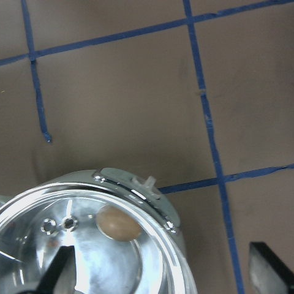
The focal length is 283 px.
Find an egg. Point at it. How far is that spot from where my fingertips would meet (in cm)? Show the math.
Where the fingertips would meet: pixel (160, 251), depth ≈ 16.0 cm
Egg: pixel (118, 224), depth ≈ 33.8 cm
Forward = object depth - fingertip depth = 33.8 - 16.0 = 17.8 cm
Right of the fingertips ≈ -3.8 cm
Down from the fingertips ≈ 3.6 cm
Total distance = sqrt(forward^2 + right^2 + down^2) = sqrt(17.8^2 + (-3.8)^2 + 3.6^2) = 18.6 cm
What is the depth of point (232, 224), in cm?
40.2
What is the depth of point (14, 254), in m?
0.35
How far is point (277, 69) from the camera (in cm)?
40.3
